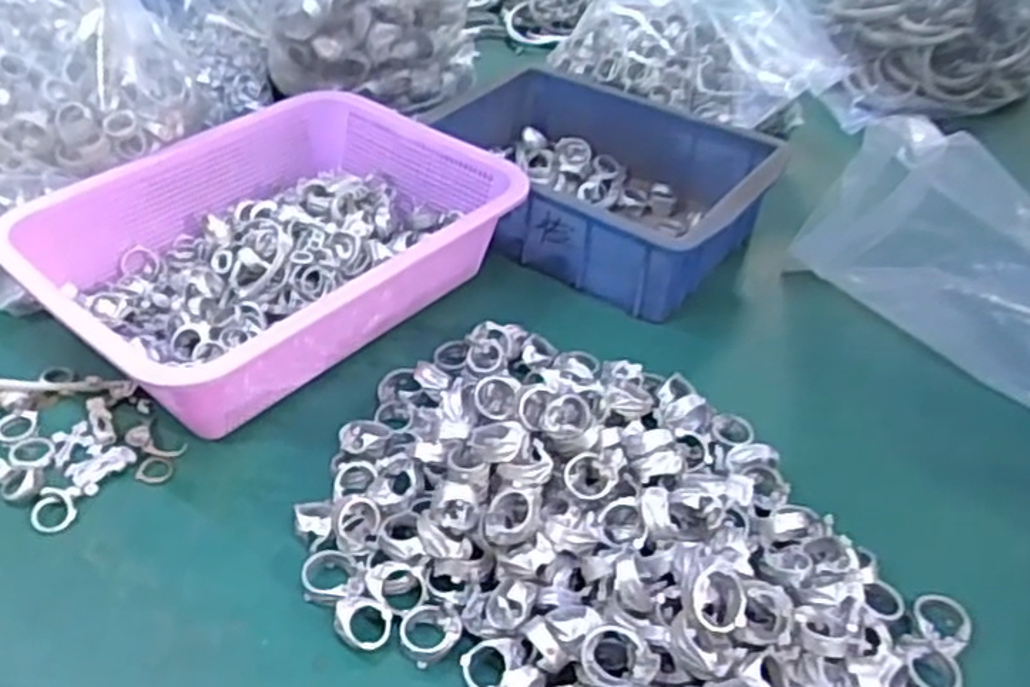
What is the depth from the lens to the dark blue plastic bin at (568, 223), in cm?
68.2
